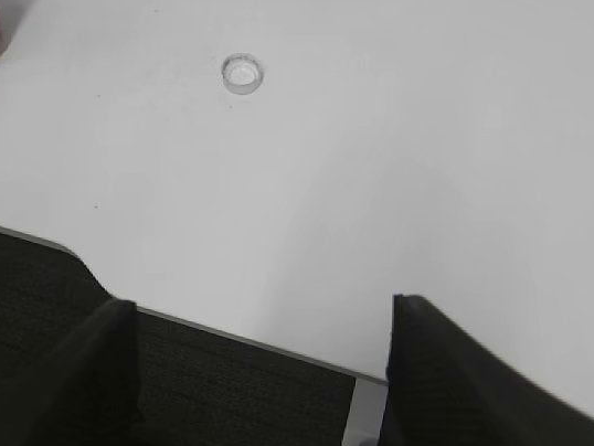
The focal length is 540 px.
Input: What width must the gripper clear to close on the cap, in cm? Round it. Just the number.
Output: 3
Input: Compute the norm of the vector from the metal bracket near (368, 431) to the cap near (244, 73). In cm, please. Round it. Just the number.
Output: 72
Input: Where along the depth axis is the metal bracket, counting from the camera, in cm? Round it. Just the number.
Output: 93
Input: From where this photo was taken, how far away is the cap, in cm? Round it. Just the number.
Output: 41
